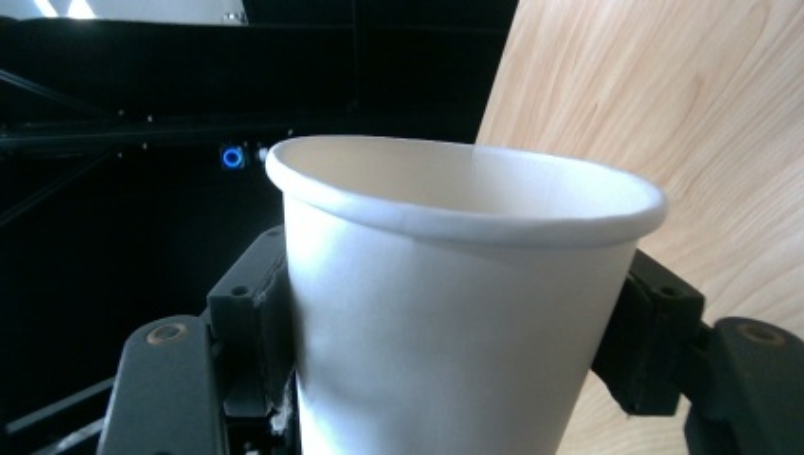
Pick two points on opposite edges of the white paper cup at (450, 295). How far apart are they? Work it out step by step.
Physical size ≈ 5.4 cm
Edges: (294, 295), (615, 295)
Size in pixels = 615 - 294 = 321 px
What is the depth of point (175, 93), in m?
1.301
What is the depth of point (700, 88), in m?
0.220
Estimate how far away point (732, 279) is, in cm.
20.8
